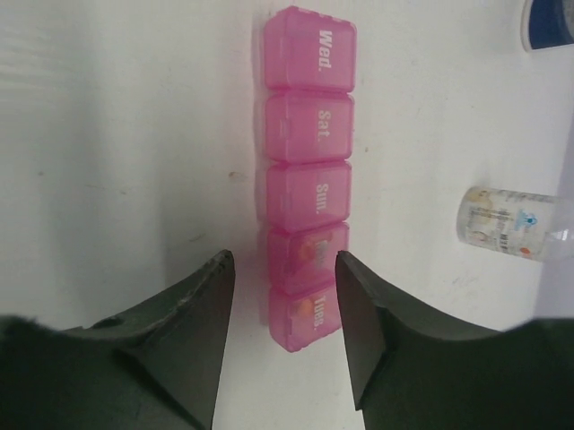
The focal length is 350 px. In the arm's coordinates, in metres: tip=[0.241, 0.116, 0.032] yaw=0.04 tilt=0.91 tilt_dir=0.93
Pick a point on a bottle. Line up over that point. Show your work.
Bottle: pixel (523, 224)
Going straight down, the gripper lands at: (285, 258)
Gap right in the image ≈ 0.200 m
Gap up in the image ≈ -0.010 m (measured in the arm's xy plane; from this camera angle, the point appears above the landing spot)
Image right, in the arm's axes = (cos(yaw), sin(yaw)) = (cos(0.04), sin(0.04)) = (0.999, 0.040)
Image up, in the arm's axes = (-sin(yaw), cos(yaw)) = (-0.040, 0.999)
Move = gap right · image right + gap up · image up = 0.200 · (0.999, 0.040) + (-0.010) · (-0.040, 0.999) = (0.200, -0.002) m
New position = tip + move = (0.241, 0.116) + (0.200, -0.002) = (0.441, 0.114) m
Length of the move = √(0.200² + (-0.002)²) = 0.200 m
Lined up to begin with (within 0.02 m)? 0.200 ≥ 0.02, so no
